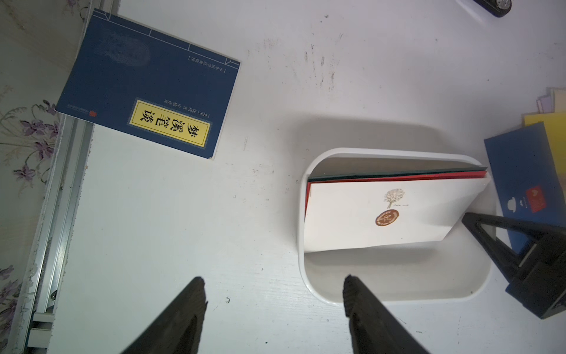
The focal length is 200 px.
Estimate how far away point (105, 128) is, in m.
0.249
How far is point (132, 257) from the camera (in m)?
0.249
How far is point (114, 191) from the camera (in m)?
0.248
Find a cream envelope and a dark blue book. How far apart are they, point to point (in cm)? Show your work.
Cream envelope: at (382, 220), depth: about 24.1 cm
Dark blue book: at (147, 88), depth: about 24.9 cm
Difference in the image plane: about 32.8 cm
Depth difference = 24.9 - 24.1 = 0.8 cm
Straight-line distance = sqrt(difference in the image plane^2 + depth difference^2) = sqrt(32.8^2 + 0.8^2) = 32.8 cm
